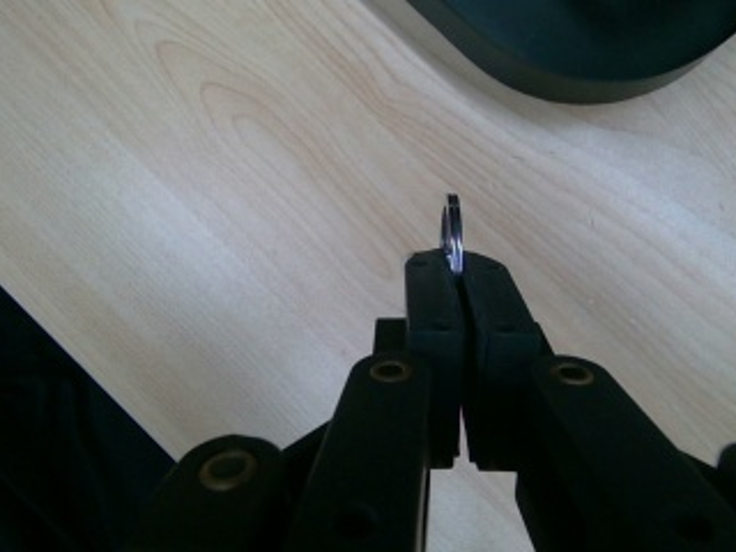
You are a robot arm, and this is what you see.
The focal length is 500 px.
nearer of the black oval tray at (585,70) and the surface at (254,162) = the black oval tray at (585,70)
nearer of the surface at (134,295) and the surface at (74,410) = the surface at (134,295)
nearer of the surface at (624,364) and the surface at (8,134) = the surface at (624,364)
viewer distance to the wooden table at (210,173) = 23.9cm
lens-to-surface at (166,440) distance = 24.4cm
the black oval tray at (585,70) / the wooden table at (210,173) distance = 17.0cm
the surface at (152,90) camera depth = 24.3cm
